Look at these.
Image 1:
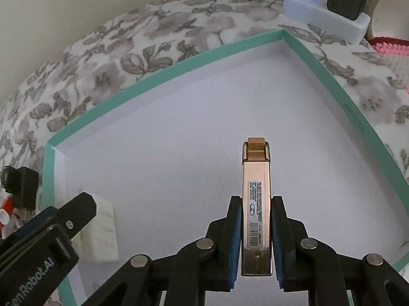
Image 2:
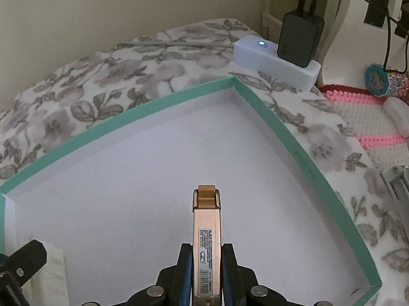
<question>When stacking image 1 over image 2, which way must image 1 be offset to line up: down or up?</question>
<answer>Down.</answer>
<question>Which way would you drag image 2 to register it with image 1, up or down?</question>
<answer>Up.</answer>
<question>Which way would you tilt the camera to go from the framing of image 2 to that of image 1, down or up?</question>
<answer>Down.</answer>
